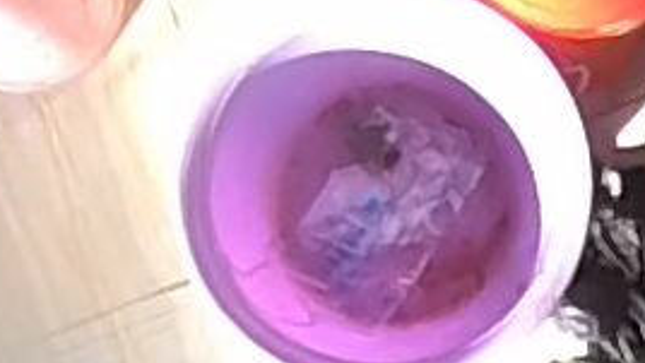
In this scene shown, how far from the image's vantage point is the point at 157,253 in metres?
1.058

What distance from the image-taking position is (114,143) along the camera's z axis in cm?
107.1

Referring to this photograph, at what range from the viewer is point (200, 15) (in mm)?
1062

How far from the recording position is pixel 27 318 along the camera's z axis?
107.8cm

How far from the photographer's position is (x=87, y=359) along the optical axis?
106.5 centimetres

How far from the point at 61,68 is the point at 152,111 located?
8.4 centimetres

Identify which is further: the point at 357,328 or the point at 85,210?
the point at 85,210

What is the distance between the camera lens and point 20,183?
3.554 ft

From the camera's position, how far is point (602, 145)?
1.023 m

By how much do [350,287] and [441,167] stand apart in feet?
0.413

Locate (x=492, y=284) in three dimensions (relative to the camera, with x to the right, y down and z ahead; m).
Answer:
(0.129, 0.079, 1.029)

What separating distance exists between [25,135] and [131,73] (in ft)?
0.329

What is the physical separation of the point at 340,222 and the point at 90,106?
0.741 feet

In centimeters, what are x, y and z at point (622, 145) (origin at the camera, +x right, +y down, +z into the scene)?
(22.7, -2.7, 103.2)

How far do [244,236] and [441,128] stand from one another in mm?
206

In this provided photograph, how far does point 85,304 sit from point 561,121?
1.454ft

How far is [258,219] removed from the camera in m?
0.987

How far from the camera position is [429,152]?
1043 millimetres

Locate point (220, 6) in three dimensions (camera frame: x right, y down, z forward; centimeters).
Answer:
(-8.0, -13.8, 105.7)
